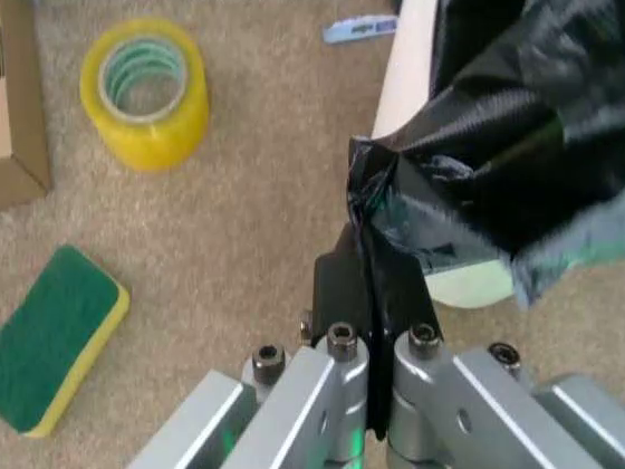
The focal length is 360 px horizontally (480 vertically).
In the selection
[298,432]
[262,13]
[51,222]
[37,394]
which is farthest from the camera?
[262,13]

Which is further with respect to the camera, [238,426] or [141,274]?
[141,274]

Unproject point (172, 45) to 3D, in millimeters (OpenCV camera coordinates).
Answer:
(-147, -150, 393)

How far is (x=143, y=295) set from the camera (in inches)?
14.01

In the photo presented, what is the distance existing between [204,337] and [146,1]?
32.4 cm

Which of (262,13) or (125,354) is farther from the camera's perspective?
(262,13)

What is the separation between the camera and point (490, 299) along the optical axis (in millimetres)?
366

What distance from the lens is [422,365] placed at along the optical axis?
0.273ft

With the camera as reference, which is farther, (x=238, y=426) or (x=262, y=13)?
(x=262, y=13)

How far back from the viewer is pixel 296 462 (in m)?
0.067

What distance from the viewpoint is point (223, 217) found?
15.27 inches

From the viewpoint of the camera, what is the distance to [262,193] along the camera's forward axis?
40.2cm

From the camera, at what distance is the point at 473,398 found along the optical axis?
6.9cm

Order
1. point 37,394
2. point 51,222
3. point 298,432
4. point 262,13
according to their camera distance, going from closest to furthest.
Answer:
point 298,432, point 37,394, point 51,222, point 262,13

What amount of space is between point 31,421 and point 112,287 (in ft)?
0.306

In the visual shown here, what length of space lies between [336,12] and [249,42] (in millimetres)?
122

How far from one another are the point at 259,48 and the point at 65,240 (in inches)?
10.52

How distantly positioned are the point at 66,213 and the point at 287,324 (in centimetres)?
23.5

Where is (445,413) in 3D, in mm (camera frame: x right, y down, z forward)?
(30, 30, 78)

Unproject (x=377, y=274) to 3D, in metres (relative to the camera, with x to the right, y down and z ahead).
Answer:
(0.020, 0.009, 0.108)

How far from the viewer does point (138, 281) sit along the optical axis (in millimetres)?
359

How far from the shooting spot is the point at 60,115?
0.403m

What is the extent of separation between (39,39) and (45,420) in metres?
0.324
